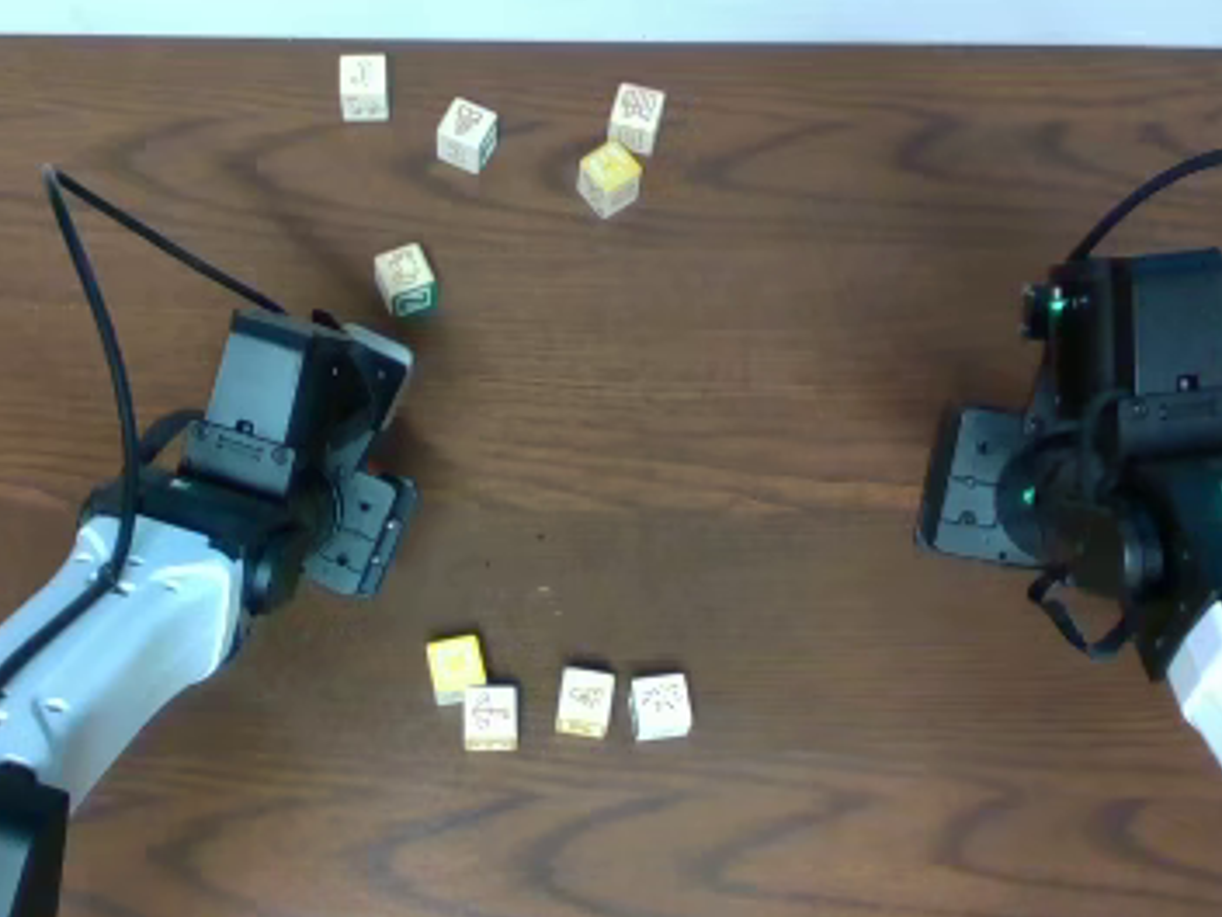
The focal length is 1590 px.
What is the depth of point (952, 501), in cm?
69.2
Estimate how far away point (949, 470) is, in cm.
69.0
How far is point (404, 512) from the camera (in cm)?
84.3
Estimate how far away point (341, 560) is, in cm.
82.6
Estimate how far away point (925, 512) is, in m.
0.720
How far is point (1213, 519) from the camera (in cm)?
51.0
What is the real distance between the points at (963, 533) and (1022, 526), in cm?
3.6
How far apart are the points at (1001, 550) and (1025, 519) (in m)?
0.042
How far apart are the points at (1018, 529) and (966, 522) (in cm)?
2.9
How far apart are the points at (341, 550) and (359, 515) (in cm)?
2.1
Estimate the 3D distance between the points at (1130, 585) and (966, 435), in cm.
17.4
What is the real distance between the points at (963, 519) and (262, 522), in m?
0.304
